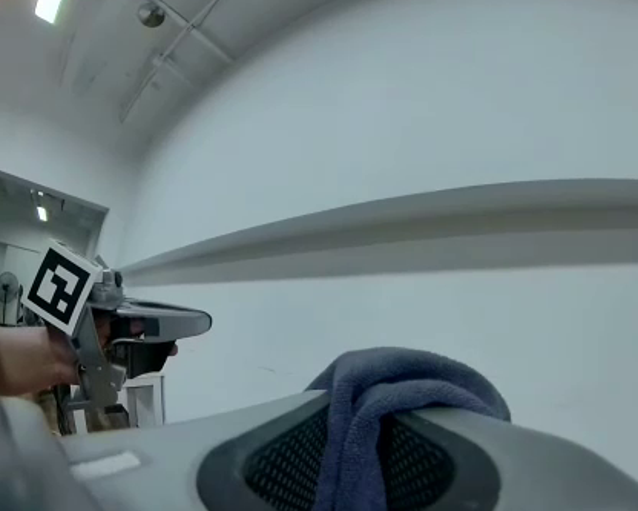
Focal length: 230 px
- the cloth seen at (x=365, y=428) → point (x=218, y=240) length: 94.4 centimetres
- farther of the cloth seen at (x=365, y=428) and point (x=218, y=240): point (x=218, y=240)
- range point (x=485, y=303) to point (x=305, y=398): 55.9 centimetres
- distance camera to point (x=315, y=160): 68.9 centimetres
